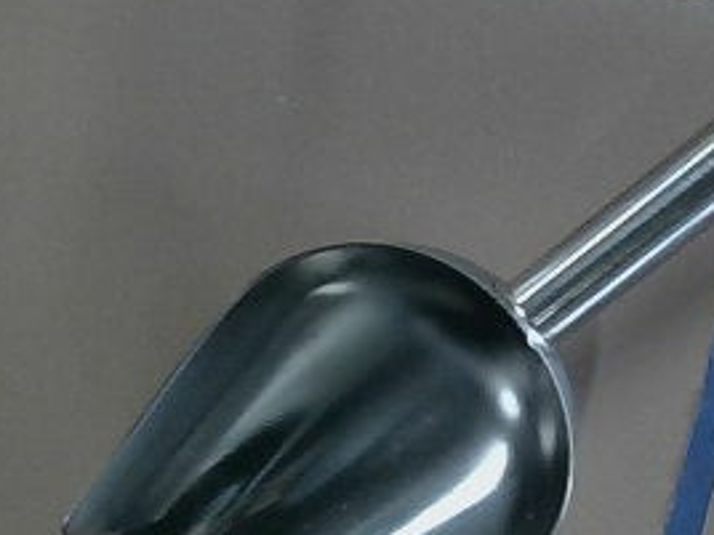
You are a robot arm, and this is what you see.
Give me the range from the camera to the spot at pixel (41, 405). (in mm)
Approximately 356 mm.
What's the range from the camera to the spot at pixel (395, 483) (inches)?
Close to 12.1 in.
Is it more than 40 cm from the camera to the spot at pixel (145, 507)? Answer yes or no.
no
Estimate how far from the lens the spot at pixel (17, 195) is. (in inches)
Around 14.1 in.
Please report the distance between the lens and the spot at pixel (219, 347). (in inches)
Looks like 12.1 in.
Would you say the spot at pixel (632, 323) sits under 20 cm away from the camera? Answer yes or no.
no
